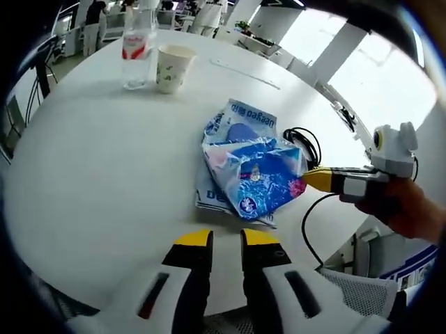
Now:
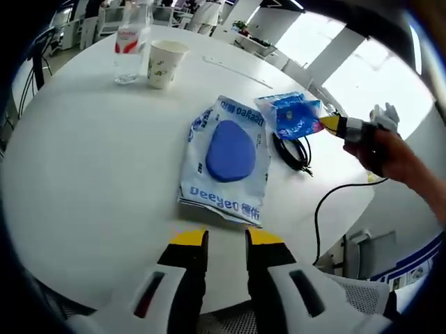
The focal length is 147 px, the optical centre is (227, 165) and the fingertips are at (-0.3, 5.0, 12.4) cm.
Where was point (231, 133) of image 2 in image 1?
[243, 136]
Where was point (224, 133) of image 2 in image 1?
[236, 136]
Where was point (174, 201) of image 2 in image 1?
[191, 205]
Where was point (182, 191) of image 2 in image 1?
[199, 195]
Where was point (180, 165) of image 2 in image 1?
[195, 169]
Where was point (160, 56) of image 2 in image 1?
[168, 61]
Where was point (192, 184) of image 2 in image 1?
[208, 187]
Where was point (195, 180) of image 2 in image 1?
[211, 184]
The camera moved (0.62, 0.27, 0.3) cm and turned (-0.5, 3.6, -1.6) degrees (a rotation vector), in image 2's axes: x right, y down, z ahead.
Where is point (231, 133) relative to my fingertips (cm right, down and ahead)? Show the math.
In image 1: (243, 136)
Lens distortion: small
Corrected for the turn = (243, 136) rotated by (0.5, -3.6, 1.6) degrees = (235, 135)
Shift in x = 235 - 231 = 4 px, too small to triangulate
Depth by eye: about 22.8 cm
Right of the camera: about 0.7 cm
Down from the camera: about -5.2 cm
From the fingertips = (right, down, depth) - fingertips = (0.7, -5.2, 22.8) - (-0.3, 5.0, 12.4) = (1.0, -10.2, 10.4) cm
Would the fingertips close on that exact spot? no
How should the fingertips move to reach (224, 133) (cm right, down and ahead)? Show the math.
In image 1: (236, 136)
Lens distortion: small
Corrected for the turn = (236, 136) rotated by (0.5, -3.6, 1.6) degrees = (228, 135)
Shift in x = 228 - 224 = 4 px, too small to triangulate
Depth by eye: about 22.0 cm
Right of the camera: about -0.5 cm
Down from the camera: about -5.0 cm
From the fingertips = (right, down, depth) - fingertips = (-0.5, -5.0, 22.0) - (-0.3, 5.0, 12.4) = (-0.2, -10.0, 9.6) cm
Would the fingertips close on that exact spot? no
